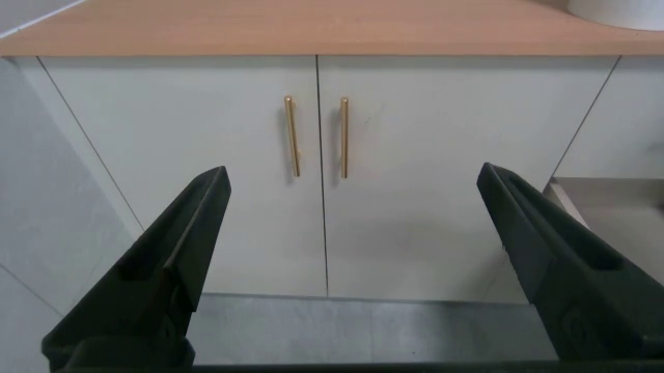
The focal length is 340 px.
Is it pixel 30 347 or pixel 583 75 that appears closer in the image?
pixel 583 75

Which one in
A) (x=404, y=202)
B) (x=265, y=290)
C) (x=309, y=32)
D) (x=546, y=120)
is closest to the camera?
(x=309, y=32)

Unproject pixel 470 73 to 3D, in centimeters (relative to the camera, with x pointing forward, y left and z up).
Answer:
(46.5, -19.6, 16.3)

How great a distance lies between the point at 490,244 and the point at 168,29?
2.322 feet

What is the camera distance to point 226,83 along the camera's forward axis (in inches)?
19.34

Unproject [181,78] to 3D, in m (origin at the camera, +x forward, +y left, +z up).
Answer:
(0.488, 0.213, 0.163)

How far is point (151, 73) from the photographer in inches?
19.11

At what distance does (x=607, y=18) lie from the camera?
457mm

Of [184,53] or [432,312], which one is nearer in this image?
[184,53]

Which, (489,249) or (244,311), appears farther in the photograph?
(244,311)

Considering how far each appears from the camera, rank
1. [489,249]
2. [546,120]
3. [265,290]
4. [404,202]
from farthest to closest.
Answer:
[265,290], [489,249], [404,202], [546,120]

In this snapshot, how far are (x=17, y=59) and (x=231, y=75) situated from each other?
315 millimetres

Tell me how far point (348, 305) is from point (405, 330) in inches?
6.81

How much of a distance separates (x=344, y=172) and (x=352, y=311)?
1.859 feet

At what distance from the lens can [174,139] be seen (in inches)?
22.20

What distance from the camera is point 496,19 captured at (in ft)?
1.705

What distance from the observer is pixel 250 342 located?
921 mm

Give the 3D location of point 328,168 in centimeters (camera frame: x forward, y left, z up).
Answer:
(59.5, 0.1, 4.0)

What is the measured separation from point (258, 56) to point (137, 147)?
28.3 centimetres

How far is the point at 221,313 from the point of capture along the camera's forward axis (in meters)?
0.976

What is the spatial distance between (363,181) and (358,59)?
225 mm

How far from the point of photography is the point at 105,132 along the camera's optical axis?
22.11 inches

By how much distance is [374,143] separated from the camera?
555mm
